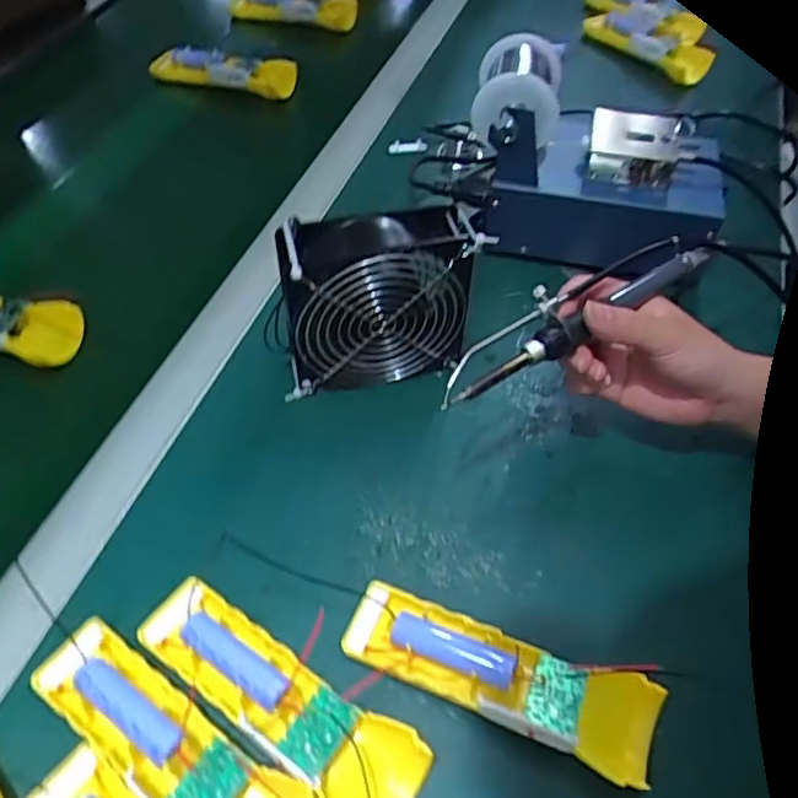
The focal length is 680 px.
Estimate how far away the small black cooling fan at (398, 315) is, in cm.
46.9
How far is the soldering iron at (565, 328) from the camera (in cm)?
39.8
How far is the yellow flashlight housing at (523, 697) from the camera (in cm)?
35.8
